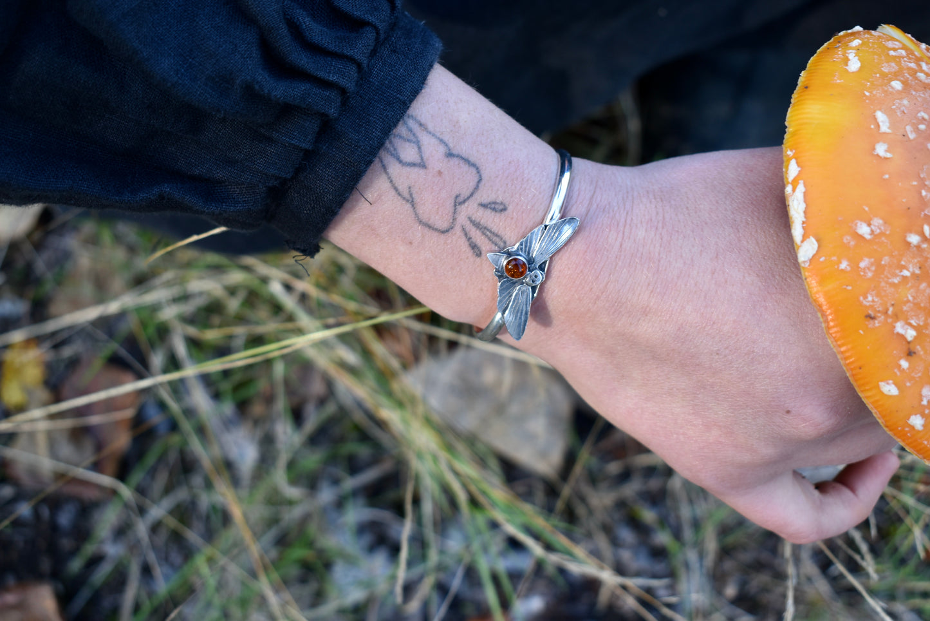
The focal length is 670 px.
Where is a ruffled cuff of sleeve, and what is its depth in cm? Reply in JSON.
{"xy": [355, 134], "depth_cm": 20.3}
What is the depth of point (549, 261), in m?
0.220
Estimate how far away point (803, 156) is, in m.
0.192
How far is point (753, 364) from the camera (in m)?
0.218
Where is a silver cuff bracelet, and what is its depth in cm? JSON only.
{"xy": [529, 263], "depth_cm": 21.5}
